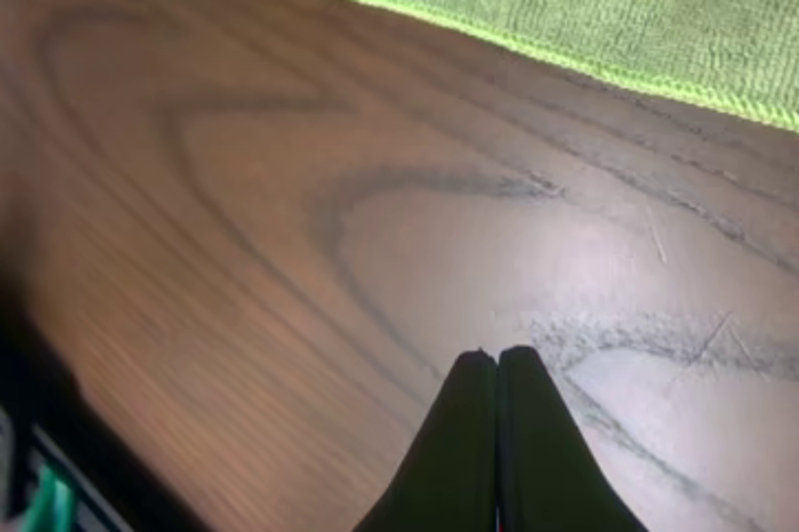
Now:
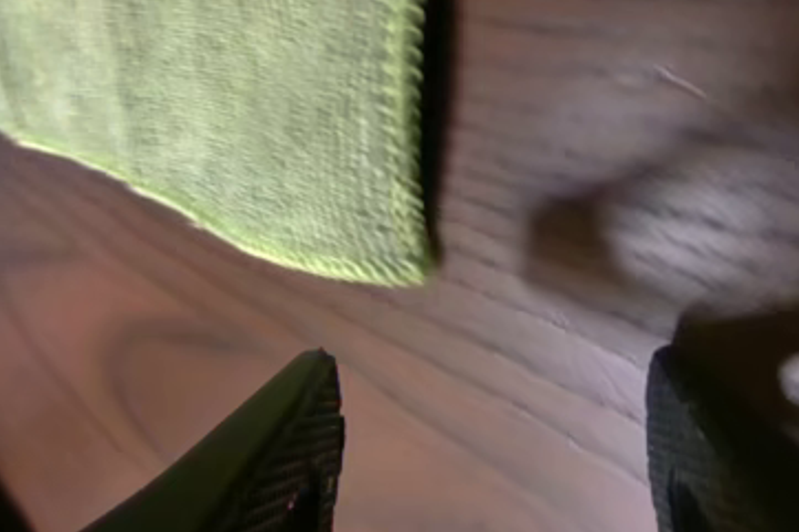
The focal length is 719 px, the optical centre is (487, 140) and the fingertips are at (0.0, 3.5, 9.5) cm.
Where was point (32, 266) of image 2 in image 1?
[242, 113]
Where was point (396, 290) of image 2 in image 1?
[798, 144]
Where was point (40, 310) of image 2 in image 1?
[231, 156]
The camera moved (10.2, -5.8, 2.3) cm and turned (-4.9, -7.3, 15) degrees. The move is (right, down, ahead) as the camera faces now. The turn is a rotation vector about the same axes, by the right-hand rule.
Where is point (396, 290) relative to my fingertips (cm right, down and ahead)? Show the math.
In image 1: (798, 144)
Lens distortion: small
Without the rotation = (798, 144) rotated by (4.9, 7.3, -15) degrees = (897, -18)
Parallax in x = 897 - 396 = 501 px
Pixels from centre = 897 - 487 = 410 px
Depth = (focal length * move right - pixels from centre * move ahead) / parallax = (719 * 10.2 - 410 * 2.3) / 501 = (7333.8 - 943) / 501 = 6390.8 / 501 = 12.8 cm
Right of the camera = (x - centre x) * depth / focal length = (396 - 487) * 12.8 / 719 = -1.6 cm
Down from the camera = (y - centre y) * depth / focal length = (290 - 140) * 12.8 / 719 = 2.7 cm
From the fingertips = (right, down, depth) - fingertips = (-1.6, 2.7, 12.8) - (0.0, 3.5, 9.5) = (-1.6, -0.8, 3.3) cm
Between the fingers? no
